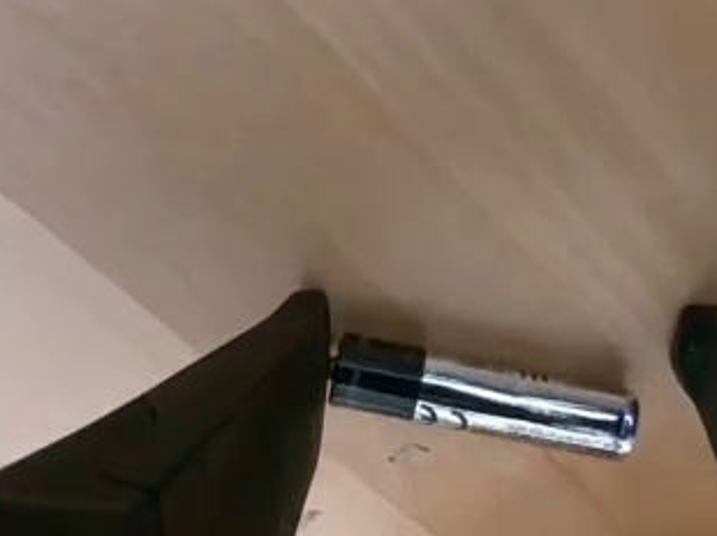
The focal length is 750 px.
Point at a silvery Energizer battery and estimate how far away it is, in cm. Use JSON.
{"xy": [401, 382], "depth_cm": 9.9}
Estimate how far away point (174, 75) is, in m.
0.08
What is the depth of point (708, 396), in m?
0.10
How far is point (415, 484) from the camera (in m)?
0.11
